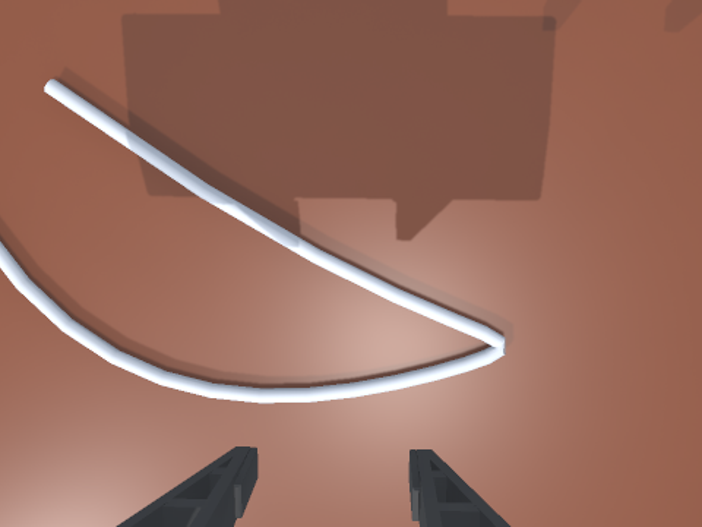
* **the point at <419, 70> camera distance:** 19.4 centimetres.
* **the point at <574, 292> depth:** 20.6 centimetres.
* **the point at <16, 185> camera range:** 21.1 centimetres.
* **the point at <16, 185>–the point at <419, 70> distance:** 14.7 centimetres.
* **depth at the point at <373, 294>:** 21.1 centimetres.
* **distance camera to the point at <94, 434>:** 22.8 centimetres.
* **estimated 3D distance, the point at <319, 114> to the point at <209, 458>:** 13.7 centimetres.
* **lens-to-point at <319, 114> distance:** 19.9 centimetres.
